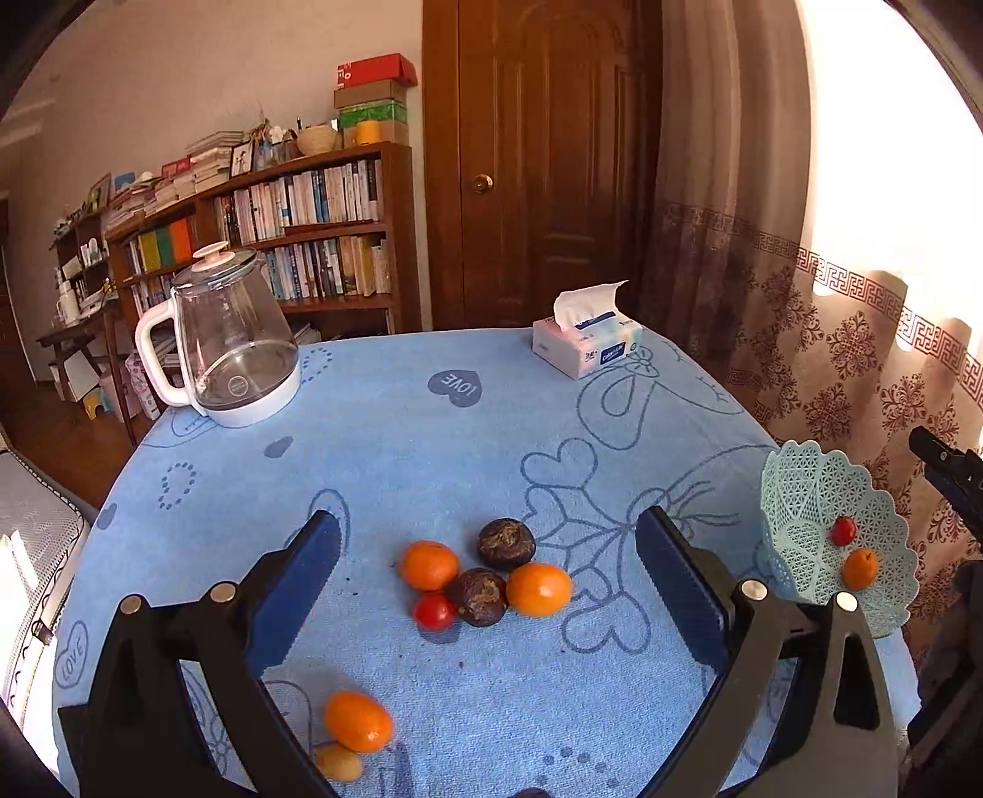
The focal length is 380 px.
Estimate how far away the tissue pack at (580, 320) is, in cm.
48.1
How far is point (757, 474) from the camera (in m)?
0.318
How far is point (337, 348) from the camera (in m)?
0.521
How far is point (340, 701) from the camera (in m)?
0.152
